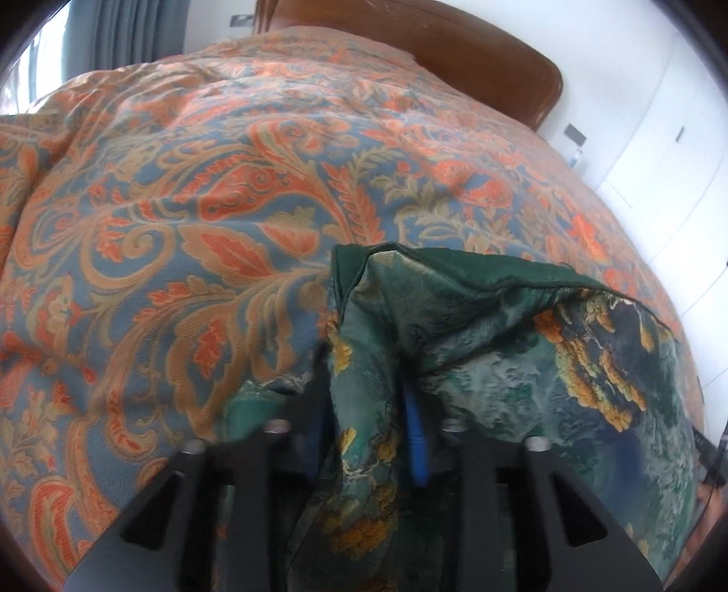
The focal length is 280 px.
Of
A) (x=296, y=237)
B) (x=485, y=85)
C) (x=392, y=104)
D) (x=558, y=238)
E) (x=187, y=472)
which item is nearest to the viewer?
(x=187, y=472)

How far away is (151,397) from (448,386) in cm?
12.4

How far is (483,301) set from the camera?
0.369ft

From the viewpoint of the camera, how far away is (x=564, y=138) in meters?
1.232

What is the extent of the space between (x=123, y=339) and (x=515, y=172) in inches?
17.36

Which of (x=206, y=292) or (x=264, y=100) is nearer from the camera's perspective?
(x=206, y=292)

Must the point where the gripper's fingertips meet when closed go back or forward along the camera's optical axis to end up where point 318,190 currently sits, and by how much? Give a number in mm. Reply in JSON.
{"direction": "forward", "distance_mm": 34}

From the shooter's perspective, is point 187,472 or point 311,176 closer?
point 187,472

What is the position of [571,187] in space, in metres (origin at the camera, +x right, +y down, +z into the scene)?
(0.580, -0.313, 0.559)

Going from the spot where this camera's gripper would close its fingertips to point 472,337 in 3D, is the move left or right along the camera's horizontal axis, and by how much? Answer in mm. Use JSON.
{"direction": "right", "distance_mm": 50}

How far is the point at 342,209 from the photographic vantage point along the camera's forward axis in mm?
168

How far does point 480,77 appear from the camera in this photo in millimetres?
1015

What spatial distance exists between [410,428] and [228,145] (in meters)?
0.201

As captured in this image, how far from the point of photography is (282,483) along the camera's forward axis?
0.063 m

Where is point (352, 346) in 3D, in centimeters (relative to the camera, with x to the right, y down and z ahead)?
(-0.3, 1.7, 10.0)

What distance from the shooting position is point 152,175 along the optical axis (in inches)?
5.02

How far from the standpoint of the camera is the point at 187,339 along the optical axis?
92 mm

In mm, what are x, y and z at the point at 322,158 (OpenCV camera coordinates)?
(-28, -102, 181)

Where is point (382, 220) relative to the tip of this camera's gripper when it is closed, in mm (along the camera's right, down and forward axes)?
(14, -89, 52)

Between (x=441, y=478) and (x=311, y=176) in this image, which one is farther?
(x=311, y=176)

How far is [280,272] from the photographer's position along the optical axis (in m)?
0.128

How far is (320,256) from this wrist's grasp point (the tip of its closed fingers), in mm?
64

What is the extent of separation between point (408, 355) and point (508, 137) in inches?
34.15

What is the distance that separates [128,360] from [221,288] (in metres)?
0.051

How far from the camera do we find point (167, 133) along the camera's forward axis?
163 mm

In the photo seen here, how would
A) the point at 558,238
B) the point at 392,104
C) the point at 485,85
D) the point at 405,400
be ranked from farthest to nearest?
the point at 485,85 → the point at 392,104 → the point at 558,238 → the point at 405,400
